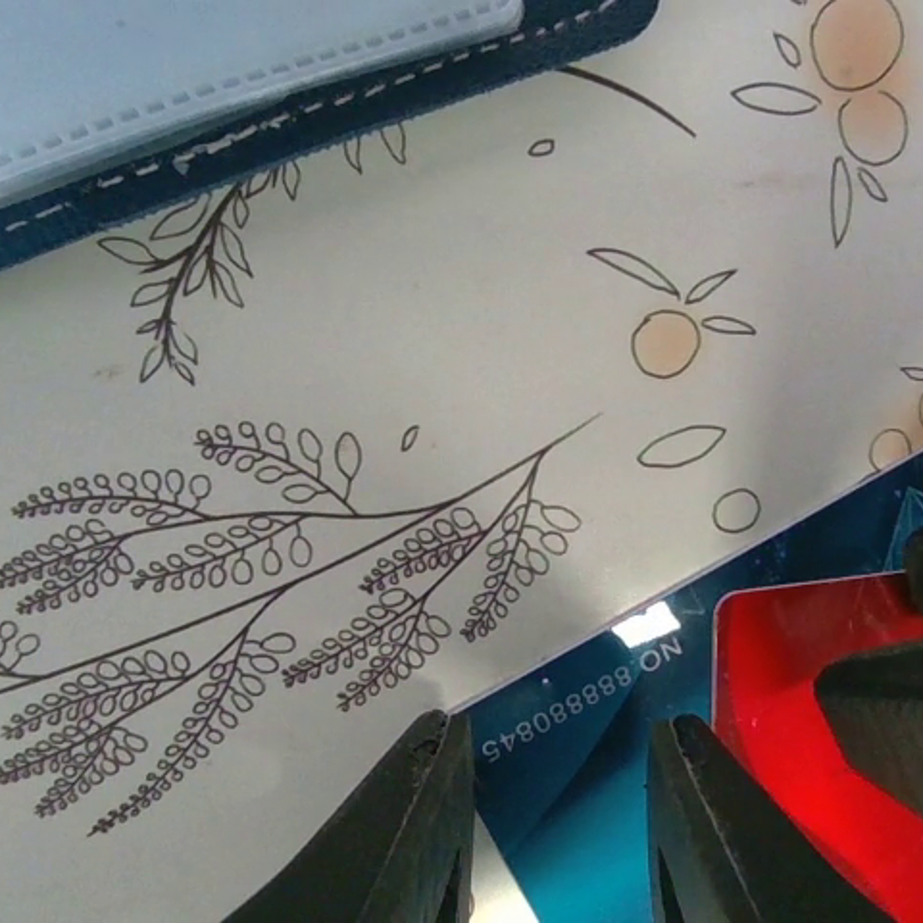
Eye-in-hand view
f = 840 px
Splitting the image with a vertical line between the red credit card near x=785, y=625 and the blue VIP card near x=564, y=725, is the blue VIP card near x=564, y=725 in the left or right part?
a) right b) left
b)
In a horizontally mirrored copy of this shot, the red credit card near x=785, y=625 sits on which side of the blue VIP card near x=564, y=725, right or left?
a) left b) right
a)
